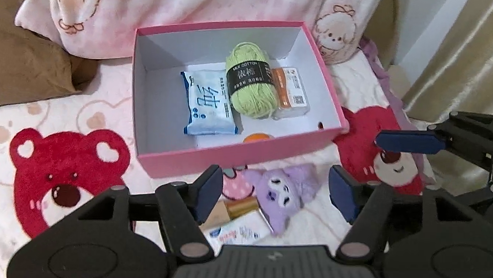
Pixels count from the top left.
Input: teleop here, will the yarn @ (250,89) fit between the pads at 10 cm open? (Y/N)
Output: Y
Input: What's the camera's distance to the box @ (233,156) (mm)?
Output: Approximately 360 mm.
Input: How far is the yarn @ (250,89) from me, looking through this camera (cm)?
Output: 40.9 cm, roughly.
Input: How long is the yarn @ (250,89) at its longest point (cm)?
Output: Roughly 12.9 cm at its longest.
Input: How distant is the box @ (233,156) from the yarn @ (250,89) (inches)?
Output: 4.2 in
